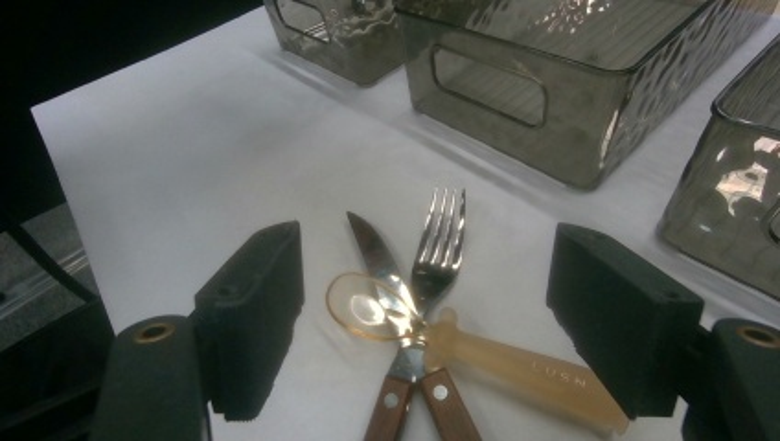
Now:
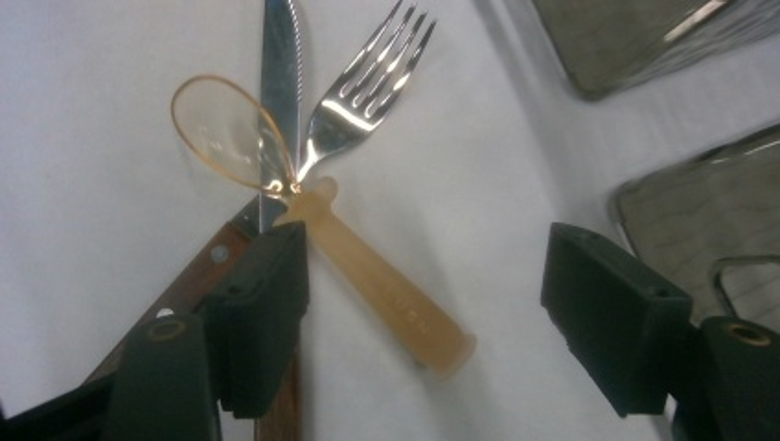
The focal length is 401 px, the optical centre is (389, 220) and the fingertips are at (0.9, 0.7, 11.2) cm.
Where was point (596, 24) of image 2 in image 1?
[562, 146]
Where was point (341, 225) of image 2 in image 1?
[471, 336]
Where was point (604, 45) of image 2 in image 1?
[576, 157]
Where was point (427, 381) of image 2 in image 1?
out of view
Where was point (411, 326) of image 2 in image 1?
[567, 384]
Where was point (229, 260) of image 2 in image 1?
[399, 402]
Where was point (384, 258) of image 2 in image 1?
[517, 347]
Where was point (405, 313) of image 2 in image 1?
[556, 376]
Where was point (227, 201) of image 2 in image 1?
[379, 359]
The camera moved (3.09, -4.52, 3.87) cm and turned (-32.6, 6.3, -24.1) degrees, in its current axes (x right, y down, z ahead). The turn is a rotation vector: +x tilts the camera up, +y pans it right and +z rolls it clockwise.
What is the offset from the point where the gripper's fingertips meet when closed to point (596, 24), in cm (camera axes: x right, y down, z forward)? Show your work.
In image 1: (562, 146)
Lens distortion: small
With the camera's turn undone = (562, 146) rotated by (32.6, -6.3, 24.1) degrees = (620, -33)
Disparity in y = -33 - 24 = -57 px
Pixels from centre = -33 - 220 = -253 px
Depth = (focal length * move down - pixels from centre * move ahead) / disparity = (401 * (-4.52) - (-253) * 3.87) / (-57) = (-1812.52 - (-979.11)) / (-57) = -833.41 / (-57) = 14.6 cm
Right of the camera = (x - centre x) * depth / focal length = (596 - 389) * 14.6 / 401 = 7.5 cm
Down from the camera = (y - centre y) * depth / focal length = (24 - 220) * 14.6 / 401 = -7.1 cm
Offset = (right, down, depth) - fingertips = (7.5, -7.1, 14.6) - (0.9, 0.7, 11.2) = (6.6, -7.8, 3.4) cm
Would the fingertips close on that exact spot? no
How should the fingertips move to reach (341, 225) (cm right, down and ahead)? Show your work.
In image 1: (471, 336)
Lens distortion: small
With the camera's turn undone = (471, 336) rotated by (32.6, -6.3, 24.1) degrees = (420, 122)
Disparity in y = 122 - 225 = -103 px
Pixels from centre = 122 - 220 = -98 px
Depth = (focal length * move down - pixels from centre * move ahead) / disparity = (401 * (-4.52) - (-98) * 3.87) / (-103) = (-1812.52 - (-379.26)) / (-103) = -1433.26 / (-103) = 13.9 cm
Right of the camera = (x - centre x) * depth / focal length = (341 - 389) * 13.9 / 401 = -1.7 cm
Down from the camera = (y - centre y) * depth / focal length = (225 - 220) * 13.9 / 401 = 0.2 cm
Offset = (right, down, depth) - fingertips = (-1.7, 0.2, 13.9) - (0.9, 0.7, 11.2) = (-2.6, -0.5, 2.7) cm
Would the fingertips close on that exact spot? no
